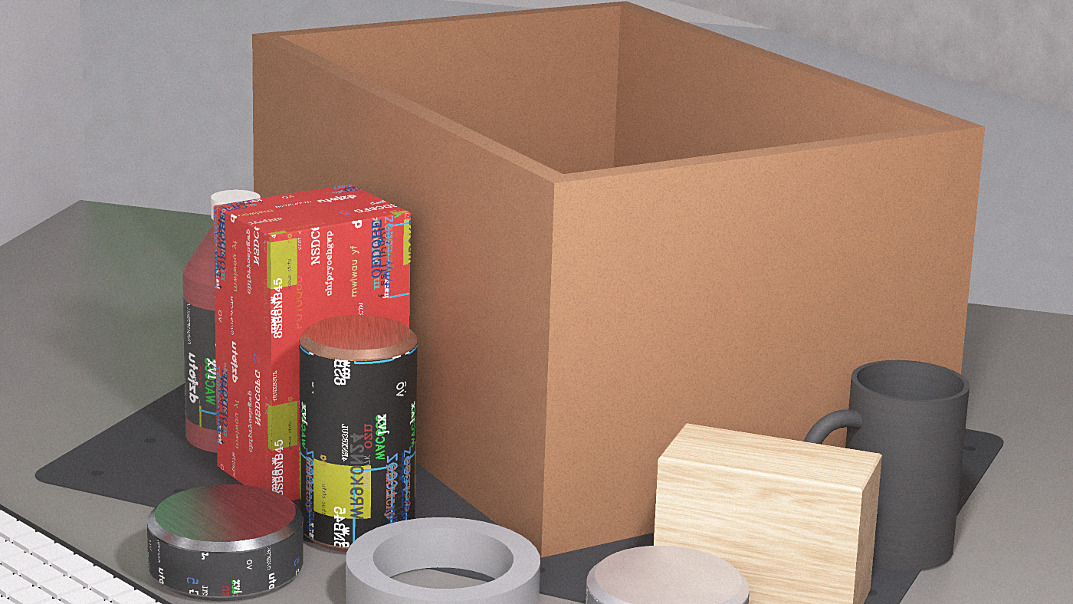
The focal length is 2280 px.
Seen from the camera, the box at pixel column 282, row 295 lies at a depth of 131 cm.
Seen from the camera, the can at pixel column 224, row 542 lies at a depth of 122 cm.
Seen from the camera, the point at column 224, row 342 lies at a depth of 136 cm.
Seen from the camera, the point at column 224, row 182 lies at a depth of 438 cm.
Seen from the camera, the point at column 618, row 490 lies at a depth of 131 cm.
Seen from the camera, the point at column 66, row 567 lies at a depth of 122 cm.
